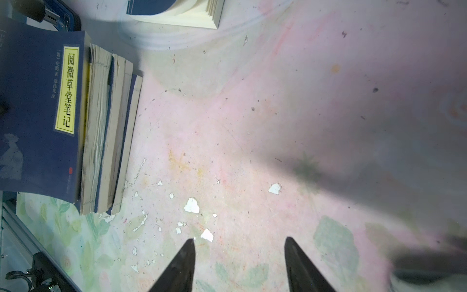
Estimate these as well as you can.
1. For the book at pixel 198,13, the stationary target, which direction must the yellow label at pixel 68,84 be moved horizontally in the image?
right
2. Moving 0.06 m along the pointing direction, do the gripper's fingertips undershoot the yellow label at pixel 68,84?
yes
3. On screen, must the book at pixel 198,13 move down or up to reach the yellow label at pixel 68,84?
down
